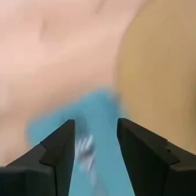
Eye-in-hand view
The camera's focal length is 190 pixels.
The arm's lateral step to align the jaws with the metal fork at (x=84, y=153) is 5 millimetres to the left.
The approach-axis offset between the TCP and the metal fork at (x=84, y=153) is 102 millimetres.
